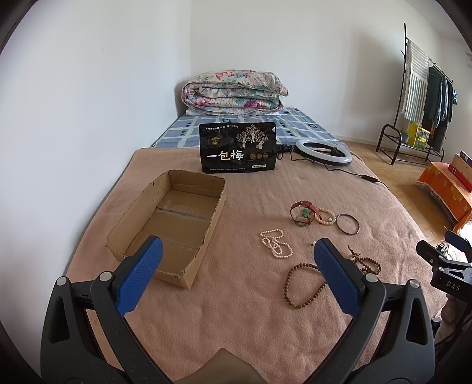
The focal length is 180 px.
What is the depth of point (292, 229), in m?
0.382
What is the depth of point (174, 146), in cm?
75.9
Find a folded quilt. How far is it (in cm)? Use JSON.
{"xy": [233, 93], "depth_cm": 114.2}
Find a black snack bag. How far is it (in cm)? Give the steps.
Position in the image: (238, 148)
Endpoints: (199, 148), (277, 146)
Size in pixels = √((277 − 199)² + (148 − 146)²) = 78 px
Actual size ≈ 23.8 cm
Distance from the camera = focal length × actual size / size in pixels = 180 × 23.8 / 78 = 54.9 cm
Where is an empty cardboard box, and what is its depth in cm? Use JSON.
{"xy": [174, 221], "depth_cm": 38.4}
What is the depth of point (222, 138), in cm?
53.0
